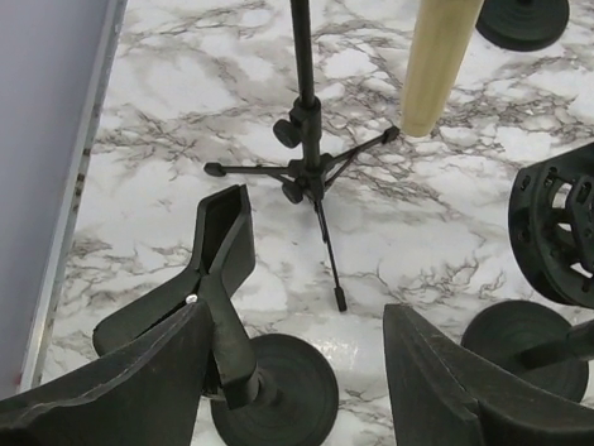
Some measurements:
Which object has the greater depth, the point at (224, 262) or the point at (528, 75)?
point at (528, 75)
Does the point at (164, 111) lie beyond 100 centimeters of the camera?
no
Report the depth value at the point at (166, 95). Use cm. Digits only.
55.5
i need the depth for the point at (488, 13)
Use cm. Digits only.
55.5
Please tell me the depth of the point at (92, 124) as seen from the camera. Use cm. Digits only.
55.6
